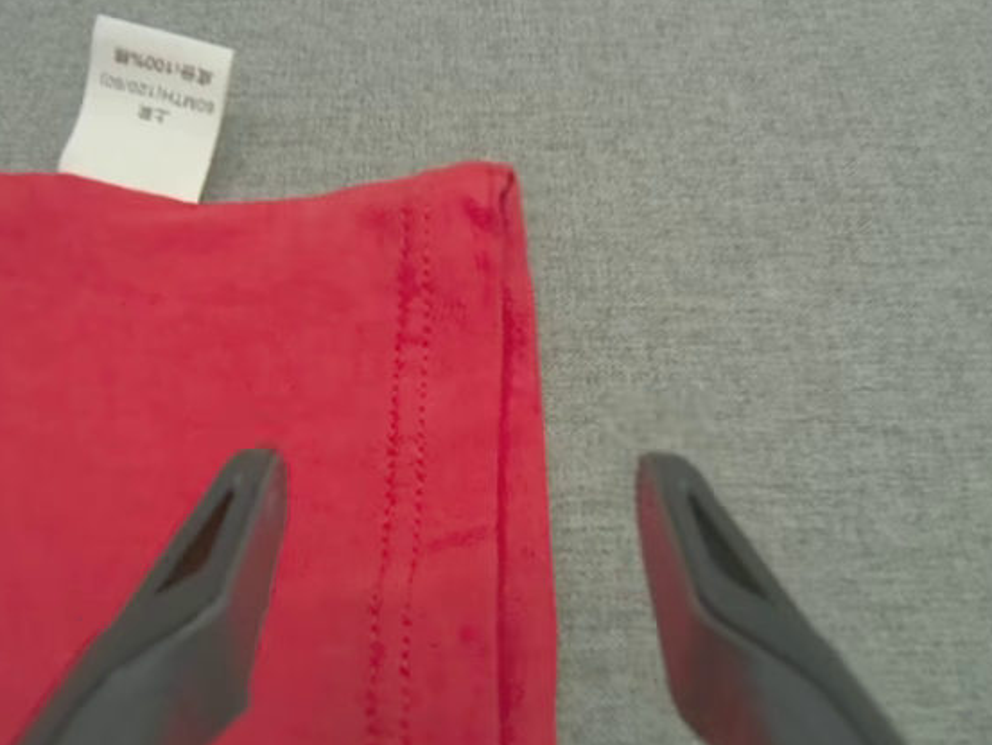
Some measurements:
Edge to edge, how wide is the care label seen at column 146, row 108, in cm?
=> 2.6
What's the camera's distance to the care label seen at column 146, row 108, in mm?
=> 167
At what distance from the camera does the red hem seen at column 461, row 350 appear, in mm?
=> 148
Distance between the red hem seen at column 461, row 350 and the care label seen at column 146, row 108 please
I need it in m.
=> 0.078
